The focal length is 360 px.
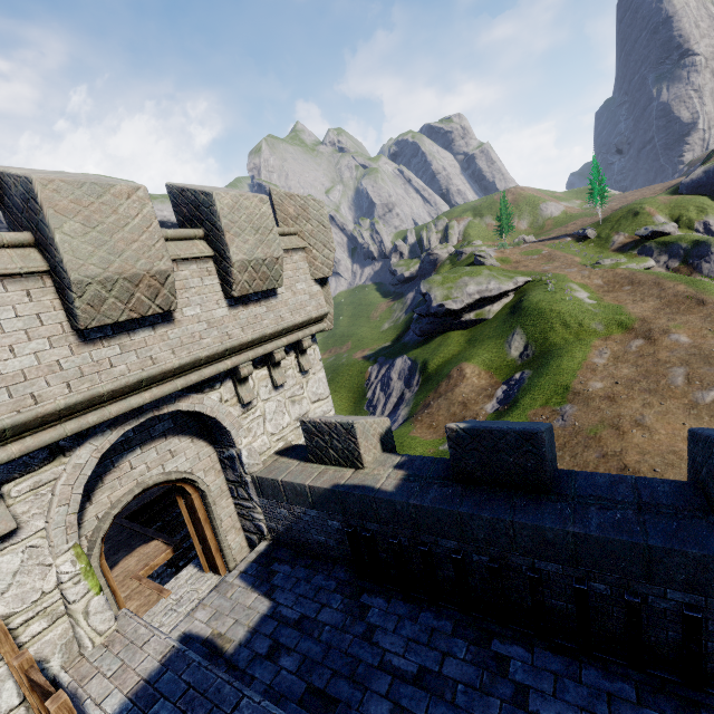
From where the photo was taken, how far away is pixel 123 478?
6.20 m

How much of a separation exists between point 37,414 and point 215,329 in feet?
9.29

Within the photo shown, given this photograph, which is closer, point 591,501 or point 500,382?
point 591,501

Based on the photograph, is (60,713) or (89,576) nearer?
(60,713)

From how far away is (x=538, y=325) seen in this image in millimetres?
36500

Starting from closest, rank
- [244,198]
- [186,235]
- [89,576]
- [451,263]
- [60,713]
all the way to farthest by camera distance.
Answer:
[60,713]
[89,576]
[186,235]
[244,198]
[451,263]

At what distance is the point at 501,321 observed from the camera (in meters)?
41.1

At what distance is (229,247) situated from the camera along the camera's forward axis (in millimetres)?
6297

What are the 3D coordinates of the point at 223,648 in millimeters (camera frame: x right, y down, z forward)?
(-2114, 4625, 5660)

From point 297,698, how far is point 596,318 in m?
38.6

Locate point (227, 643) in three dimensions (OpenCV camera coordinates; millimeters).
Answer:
(-2091, 4603, 5742)

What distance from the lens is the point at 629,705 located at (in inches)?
155

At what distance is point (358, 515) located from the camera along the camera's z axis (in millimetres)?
6121

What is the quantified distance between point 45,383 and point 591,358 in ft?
114

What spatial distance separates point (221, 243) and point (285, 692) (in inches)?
271

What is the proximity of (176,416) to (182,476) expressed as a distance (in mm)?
1172

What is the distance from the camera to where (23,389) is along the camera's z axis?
428cm

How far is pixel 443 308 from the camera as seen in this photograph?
44625 mm

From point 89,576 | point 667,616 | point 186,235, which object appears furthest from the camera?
point 186,235

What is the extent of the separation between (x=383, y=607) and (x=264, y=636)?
194cm

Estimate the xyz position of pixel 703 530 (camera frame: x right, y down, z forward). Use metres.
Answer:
(3.79, 1.90, 3.90)

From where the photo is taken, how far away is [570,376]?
2867 cm
